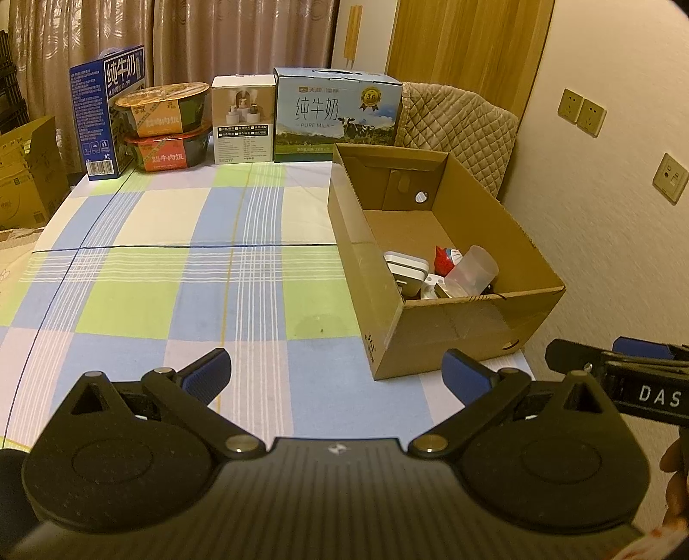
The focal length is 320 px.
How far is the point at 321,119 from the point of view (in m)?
0.637

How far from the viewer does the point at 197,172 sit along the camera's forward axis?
62.4cm

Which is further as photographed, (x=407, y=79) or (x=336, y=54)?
(x=336, y=54)

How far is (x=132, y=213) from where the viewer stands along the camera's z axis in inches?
19.91

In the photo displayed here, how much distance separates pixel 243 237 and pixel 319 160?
0.313 metres

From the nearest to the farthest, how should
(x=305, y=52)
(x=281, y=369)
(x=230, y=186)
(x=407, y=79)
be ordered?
(x=281, y=369), (x=230, y=186), (x=407, y=79), (x=305, y=52)

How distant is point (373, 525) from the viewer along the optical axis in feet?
0.128

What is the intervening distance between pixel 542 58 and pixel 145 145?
1142mm

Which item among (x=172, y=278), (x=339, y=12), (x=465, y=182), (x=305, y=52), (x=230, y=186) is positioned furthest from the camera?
(x=305, y=52)

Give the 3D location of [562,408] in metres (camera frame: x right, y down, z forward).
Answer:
(0.058, 0.035, 0.062)

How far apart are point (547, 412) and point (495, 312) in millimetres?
254

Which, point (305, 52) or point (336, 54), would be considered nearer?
point (336, 54)

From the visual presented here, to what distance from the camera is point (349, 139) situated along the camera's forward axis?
0.688 m

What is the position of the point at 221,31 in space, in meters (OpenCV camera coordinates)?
(-0.554, -1.161, 1.149)

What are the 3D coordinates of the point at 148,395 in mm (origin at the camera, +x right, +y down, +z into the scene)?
(-55, 35, 76)

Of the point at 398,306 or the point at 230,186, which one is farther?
the point at 230,186

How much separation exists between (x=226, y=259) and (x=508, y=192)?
3.178ft

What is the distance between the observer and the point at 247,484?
47mm

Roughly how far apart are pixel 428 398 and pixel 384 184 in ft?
1.210

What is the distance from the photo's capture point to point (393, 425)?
306 millimetres

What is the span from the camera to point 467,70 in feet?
2.388

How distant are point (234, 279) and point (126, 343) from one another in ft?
0.569

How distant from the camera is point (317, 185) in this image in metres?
0.633
